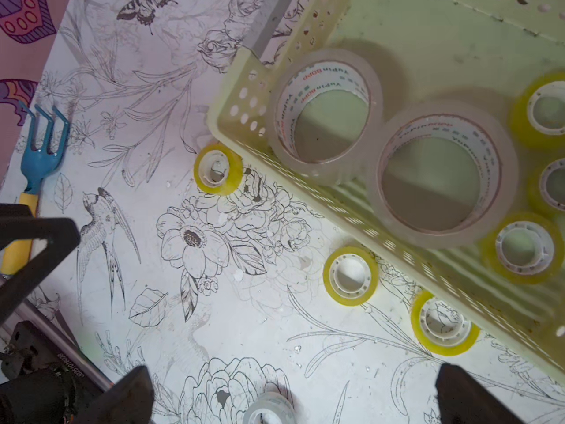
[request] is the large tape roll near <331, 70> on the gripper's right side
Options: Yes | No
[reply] Yes
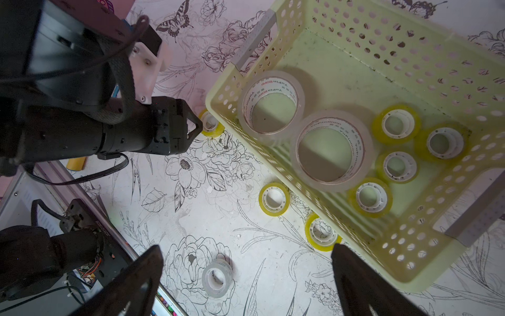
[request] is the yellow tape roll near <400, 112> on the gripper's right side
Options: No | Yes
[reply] Yes
